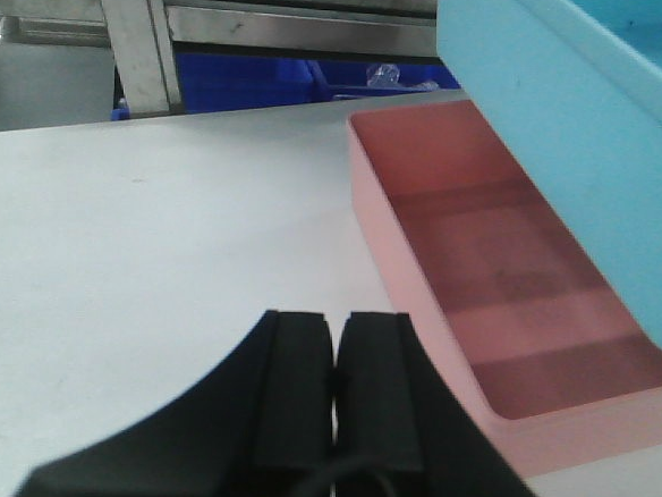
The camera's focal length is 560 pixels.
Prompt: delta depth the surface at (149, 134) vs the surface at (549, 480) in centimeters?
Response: That's about 21.3 cm.

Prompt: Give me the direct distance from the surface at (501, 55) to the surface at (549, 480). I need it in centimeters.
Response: I'd say 25.5 cm.

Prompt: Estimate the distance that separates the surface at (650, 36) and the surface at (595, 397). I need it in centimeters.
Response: Somewhere around 27.6 cm.

